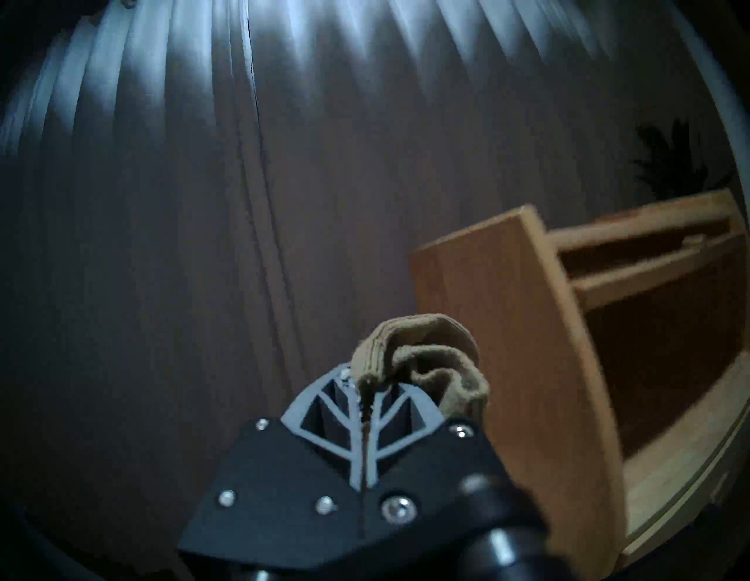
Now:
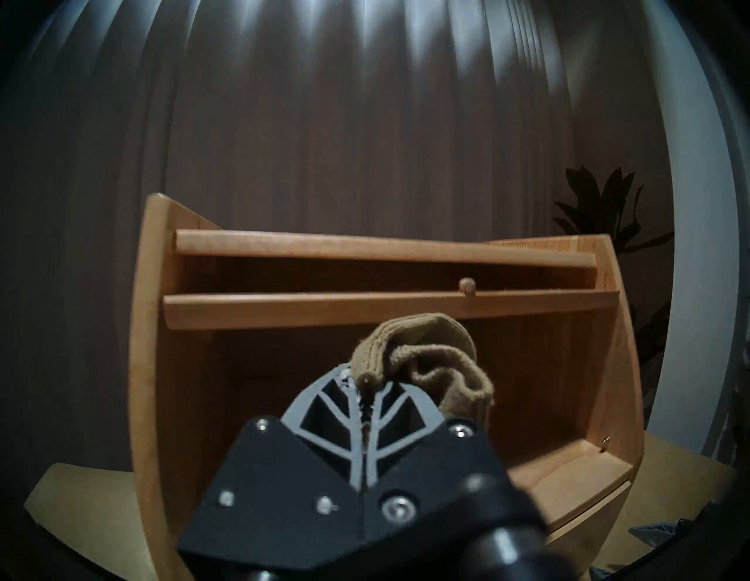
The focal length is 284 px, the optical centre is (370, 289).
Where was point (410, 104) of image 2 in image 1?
[476, 99]
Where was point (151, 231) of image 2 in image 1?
[538, 237]
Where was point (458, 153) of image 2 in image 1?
[533, 133]
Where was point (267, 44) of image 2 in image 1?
[332, 75]
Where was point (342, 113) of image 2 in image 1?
[418, 123]
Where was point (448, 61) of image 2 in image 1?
[496, 50]
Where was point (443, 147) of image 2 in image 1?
[518, 131]
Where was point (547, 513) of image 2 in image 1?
[745, 396]
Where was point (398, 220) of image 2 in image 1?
[494, 211]
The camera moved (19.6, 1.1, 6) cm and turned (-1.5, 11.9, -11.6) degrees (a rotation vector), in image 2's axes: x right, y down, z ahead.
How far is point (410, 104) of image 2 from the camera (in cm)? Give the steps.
Same point in image 1: (476, 99)
Lens distortion: too large to triangulate
Estimated depth ≈ 108.9 cm
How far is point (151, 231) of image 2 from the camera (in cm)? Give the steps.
Same point in image 1: (538, 237)
Lens distortion: too large to triangulate
Estimated depth ≈ 14.0 cm
